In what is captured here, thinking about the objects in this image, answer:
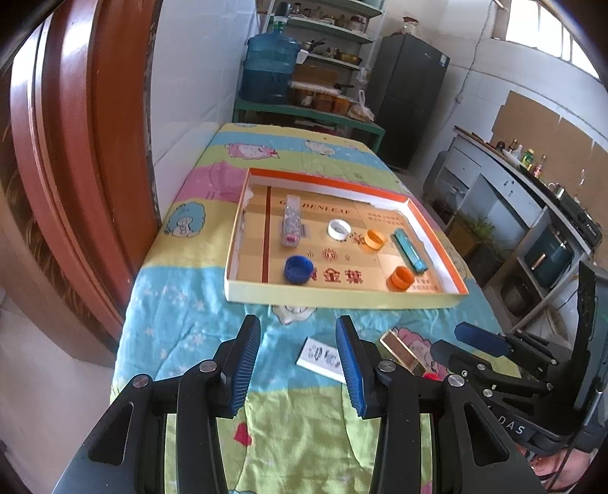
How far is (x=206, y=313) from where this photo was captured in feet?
0.656

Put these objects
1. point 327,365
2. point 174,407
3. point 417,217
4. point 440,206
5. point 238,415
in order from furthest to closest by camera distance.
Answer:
point 440,206 > point 417,217 > point 327,365 > point 238,415 > point 174,407

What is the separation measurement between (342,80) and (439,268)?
243.0 cm

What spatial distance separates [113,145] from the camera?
0.135 meters

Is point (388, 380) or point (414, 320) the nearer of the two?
point (388, 380)

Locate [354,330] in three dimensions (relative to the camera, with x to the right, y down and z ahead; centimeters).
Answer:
(2.5, 3.2, 10.3)

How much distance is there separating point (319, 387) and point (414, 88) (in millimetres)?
2474

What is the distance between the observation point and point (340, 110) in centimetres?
107.9

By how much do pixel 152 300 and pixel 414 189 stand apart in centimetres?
230.8

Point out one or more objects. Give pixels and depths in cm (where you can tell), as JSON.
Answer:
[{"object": "clear patterned packet", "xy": [290, 224]}, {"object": "dark fridge", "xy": [410, 98], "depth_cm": 166.5}, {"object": "white card", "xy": [322, 358], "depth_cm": 18.6}, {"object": "shallow orange-rimmed box lid", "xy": [342, 188], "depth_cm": 38.3}, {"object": "white cap", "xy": [339, 229], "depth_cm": 32.0}, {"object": "blue cap", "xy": [298, 268], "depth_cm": 24.9}]

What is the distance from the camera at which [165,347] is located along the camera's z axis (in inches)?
6.59

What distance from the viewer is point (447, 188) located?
1425mm

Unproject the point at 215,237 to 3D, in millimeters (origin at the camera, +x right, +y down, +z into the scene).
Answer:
(-101, -27, 269)

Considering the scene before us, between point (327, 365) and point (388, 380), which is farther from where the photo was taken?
point (327, 365)

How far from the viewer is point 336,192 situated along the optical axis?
387 mm

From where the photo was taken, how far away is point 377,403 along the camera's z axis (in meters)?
0.063

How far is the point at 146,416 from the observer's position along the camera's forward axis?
0.048 m

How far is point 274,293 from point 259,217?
0.129 m
